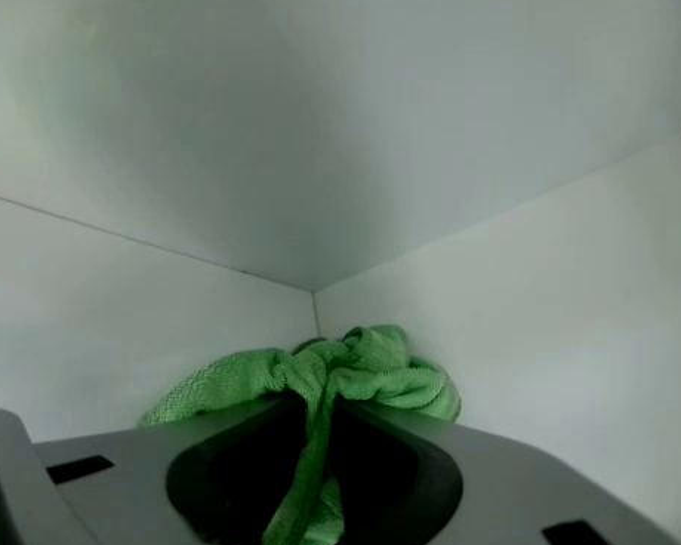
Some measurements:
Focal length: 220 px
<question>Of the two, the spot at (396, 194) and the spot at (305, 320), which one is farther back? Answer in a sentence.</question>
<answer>Depth comparison of the spot at (396, 194) and the spot at (305, 320): the farther is the spot at (305, 320).</answer>
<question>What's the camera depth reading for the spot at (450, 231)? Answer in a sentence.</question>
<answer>Relative to the camera, the spot at (450, 231) sits at a depth of 12.2 cm.</answer>
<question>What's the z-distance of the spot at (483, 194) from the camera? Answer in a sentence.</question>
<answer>Looking through the camera, the spot at (483, 194) is about 9.9 cm away.</answer>
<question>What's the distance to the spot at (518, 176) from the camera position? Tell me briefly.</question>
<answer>The scene depth at the spot at (518, 176) is 8.9 cm.</answer>
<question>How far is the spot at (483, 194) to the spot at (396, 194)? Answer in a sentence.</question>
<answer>A straight line from the spot at (483, 194) to the spot at (396, 194) would be 4.6 cm long.</answer>
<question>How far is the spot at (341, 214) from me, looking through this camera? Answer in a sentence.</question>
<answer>The camera is separated from the spot at (341, 214) by 10.4 cm.</answer>
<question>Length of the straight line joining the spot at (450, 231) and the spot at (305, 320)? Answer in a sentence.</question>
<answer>A straight line from the spot at (450, 231) to the spot at (305, 320) would be 10.8 cm long.</answer>
